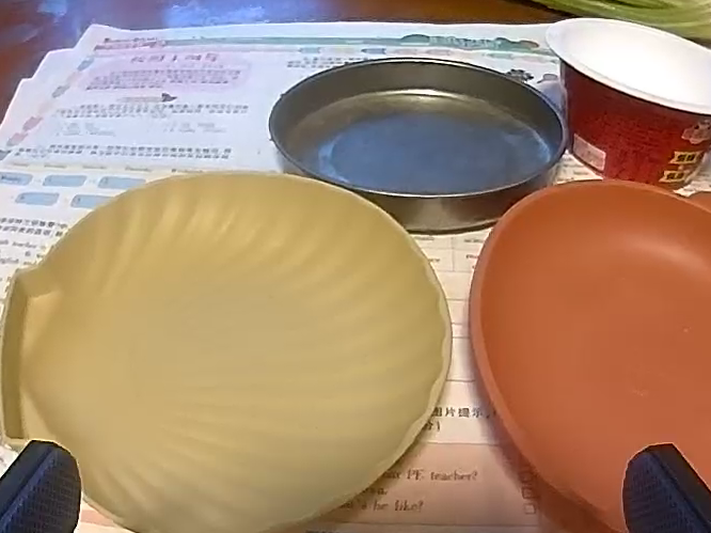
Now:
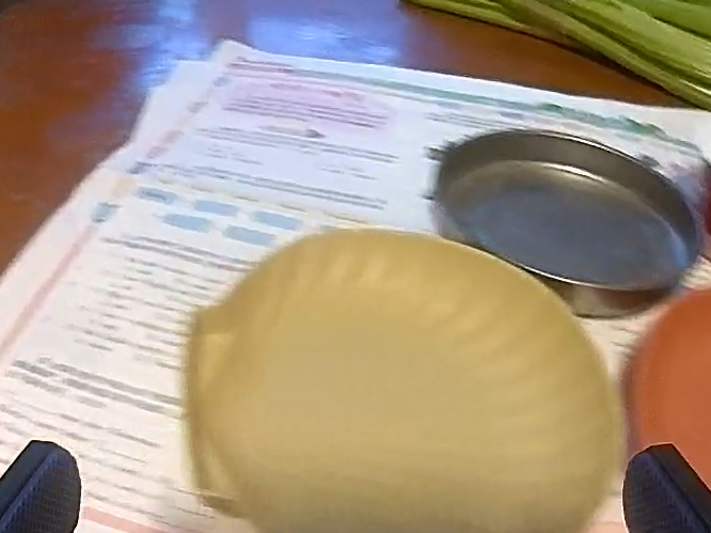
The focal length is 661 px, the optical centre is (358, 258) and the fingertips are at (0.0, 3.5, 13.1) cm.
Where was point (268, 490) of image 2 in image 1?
[96, 441]
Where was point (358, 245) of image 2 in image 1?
[187, 192]
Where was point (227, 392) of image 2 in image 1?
[53, 350]
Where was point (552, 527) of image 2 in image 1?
[380, 449]
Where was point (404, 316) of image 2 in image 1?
[233, 254]
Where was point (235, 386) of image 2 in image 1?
[61, 343]
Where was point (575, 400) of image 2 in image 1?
[409, 314]
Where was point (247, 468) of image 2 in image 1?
[72, 420]
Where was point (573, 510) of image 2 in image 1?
[402, 428]
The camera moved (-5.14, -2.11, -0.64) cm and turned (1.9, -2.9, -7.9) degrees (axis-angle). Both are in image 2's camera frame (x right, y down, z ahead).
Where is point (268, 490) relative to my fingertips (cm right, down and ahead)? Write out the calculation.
In image 1: (96, 441)
Lens distortion: too large to triangulate
Estimated depth ≈ 19.2 cm
Right of the camera ≈ -2.7 cm
Down from the camera ≈ 7.1 cm
Offset = (right, down, depth) - fingertips = (-2.7, 7.1, 19.2) - (0.0, 3.5, 13.1) = (-2.7, 3.6, 6.1) cm
Between the fingers? no
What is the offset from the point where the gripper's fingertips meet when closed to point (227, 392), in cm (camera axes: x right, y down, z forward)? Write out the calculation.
In image 1: (53, 350)
Lens distortion: too large to triangulate
Estimated depth ≈ 21.6 cm
Right of the camera ≈ -4.4 cm
Down from the camera ≈ 4.5 cm
Offset = (right, down, depth) - fingertips = (-4.4, 4.5, 21.6) - (0.0, 3.5, 13.1) = (-4.4, 1.0, 8.5) cm
Between the fingers? no
